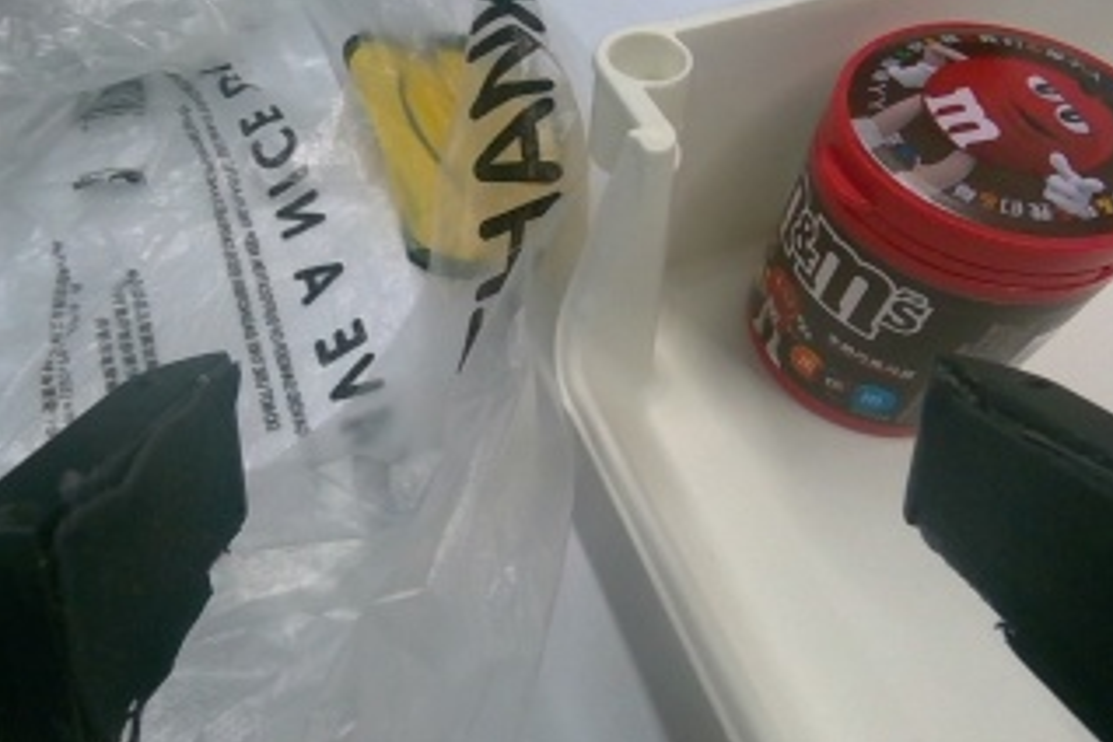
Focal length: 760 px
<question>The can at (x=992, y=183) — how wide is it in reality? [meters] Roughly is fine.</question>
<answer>The can at (x=992, y=183) is approximately 0.06m in width.</answer>
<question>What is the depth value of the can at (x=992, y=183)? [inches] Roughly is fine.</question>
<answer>In this image, the depth of the can at (x=992, y=183) is roughly 5in.</answer>
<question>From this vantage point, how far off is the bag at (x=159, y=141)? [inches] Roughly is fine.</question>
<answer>The range from the camera to the bag at (x=159, y=141) is 9in.</answer>
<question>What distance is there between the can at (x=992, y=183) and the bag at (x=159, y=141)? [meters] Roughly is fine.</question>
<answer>The bag at (x=159, y=141) lies at a distance from the can at (x=992, y=183) of about 0.23m.</answer>
